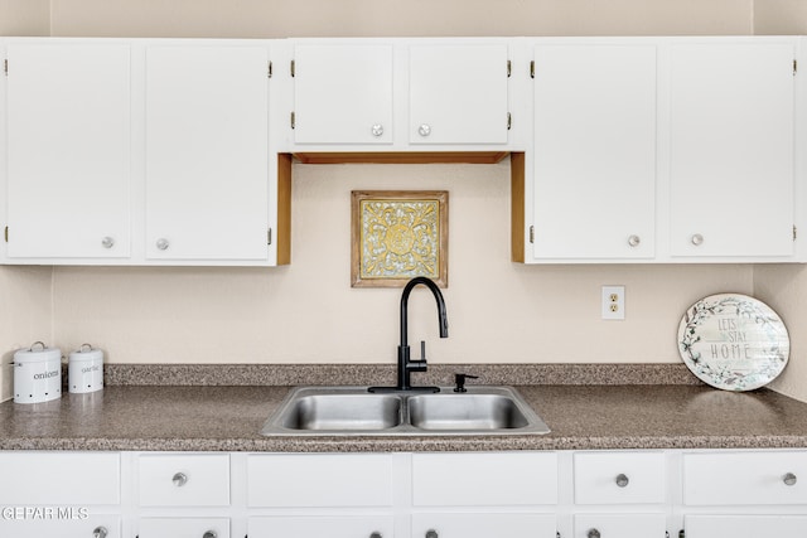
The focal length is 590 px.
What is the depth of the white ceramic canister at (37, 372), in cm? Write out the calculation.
Edges: (37, 341), (37, 403)
Physical size ≈ 20.1 cm
Size in the image = 403 − 341 = 62 px
Depth = focal length × physical size / size in the image = 590 × 20.1 / 62 = 191.3 cm
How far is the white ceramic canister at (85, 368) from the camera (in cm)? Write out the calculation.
Edges: (86, 343), (86, 394)
Physical size ≈ 17.4 cm
Size in the image = 394 − 343 = 51 px
Depth = focal length × physical size / size in the image = 590 × 17.4 / 51 = 201.3 cm
